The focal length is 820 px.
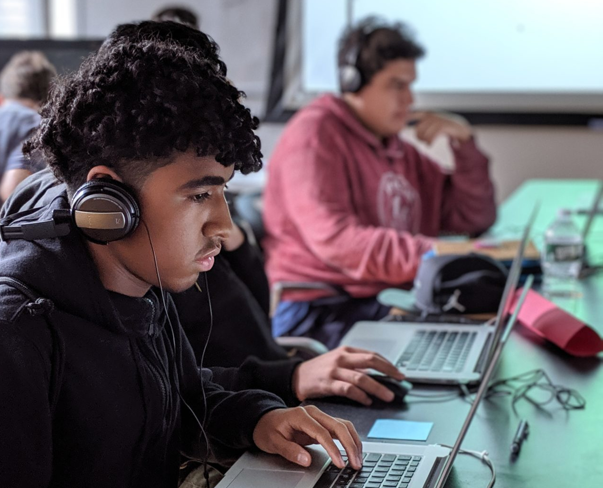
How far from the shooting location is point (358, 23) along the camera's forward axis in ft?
7.81

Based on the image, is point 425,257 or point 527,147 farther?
point 527,147

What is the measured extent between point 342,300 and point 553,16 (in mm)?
2072

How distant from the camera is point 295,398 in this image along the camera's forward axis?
1.08 m

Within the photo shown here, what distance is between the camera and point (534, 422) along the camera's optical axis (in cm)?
107

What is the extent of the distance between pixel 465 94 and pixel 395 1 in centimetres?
52

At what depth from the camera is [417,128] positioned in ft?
8.25

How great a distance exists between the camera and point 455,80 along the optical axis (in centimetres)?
368

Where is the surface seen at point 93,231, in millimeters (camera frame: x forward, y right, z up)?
(777, -197, 11)

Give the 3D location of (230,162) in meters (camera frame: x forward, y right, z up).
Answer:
(0.83, -0.07, 0.08)

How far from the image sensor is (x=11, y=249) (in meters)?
0.78

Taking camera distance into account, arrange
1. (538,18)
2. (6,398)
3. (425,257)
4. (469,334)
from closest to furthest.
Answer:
1. (6,398)
2. (469,334)
3. (425,257)
4. (538,18)

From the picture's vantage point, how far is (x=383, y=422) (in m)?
1.05

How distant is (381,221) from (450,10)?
5.78 ft

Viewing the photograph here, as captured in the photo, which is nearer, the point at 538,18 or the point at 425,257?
the point at 425,257

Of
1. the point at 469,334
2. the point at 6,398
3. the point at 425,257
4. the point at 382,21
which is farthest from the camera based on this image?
the point at 382,21

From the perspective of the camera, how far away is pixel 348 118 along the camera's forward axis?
223cm

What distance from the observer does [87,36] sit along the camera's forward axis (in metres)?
3.83

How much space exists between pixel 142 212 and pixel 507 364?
73 cm

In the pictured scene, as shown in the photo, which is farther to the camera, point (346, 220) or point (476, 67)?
point (476, 67)

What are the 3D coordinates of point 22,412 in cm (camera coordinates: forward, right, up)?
(71, -24, -15)

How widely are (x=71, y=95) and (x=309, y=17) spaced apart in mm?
3093

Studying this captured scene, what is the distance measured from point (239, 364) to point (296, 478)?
0.73 ft
